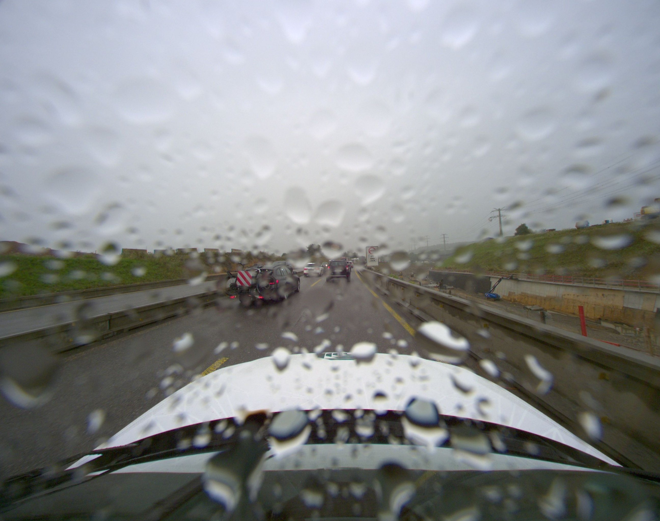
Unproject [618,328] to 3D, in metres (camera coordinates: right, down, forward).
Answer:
(36.91, 8.88, 32.13)

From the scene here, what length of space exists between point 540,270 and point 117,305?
70137mm

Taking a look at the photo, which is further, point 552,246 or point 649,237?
point 552,246

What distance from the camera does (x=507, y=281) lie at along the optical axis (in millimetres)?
60913

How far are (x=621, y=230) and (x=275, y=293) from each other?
6937 cm

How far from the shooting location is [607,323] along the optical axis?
33618 mm

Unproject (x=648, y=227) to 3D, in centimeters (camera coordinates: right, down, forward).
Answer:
(5408, -545, 4252)

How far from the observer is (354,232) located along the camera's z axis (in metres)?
25.4

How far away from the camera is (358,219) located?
82.7ft

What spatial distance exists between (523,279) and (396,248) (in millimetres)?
46496

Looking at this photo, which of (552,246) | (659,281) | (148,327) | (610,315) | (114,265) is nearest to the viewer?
(148,327)

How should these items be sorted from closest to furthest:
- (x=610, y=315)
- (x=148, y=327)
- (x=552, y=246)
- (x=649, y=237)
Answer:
(x=148, y=327), (x=610, y=315), (x=649, y=237), (x=552, y=246)

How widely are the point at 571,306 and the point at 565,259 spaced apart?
53.0ft

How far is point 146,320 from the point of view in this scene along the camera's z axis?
6.33 m

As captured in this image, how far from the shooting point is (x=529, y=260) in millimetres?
63343

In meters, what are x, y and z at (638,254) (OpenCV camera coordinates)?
(46.82, -0.72, 37.99)

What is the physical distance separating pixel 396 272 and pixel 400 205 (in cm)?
654

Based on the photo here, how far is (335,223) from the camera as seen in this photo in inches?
996

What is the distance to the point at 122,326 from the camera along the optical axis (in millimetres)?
5657

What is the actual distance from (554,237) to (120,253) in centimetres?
9108

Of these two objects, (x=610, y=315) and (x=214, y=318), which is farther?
(x=610, y=315)

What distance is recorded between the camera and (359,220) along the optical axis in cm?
2520

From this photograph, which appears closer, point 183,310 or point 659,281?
point 183,310
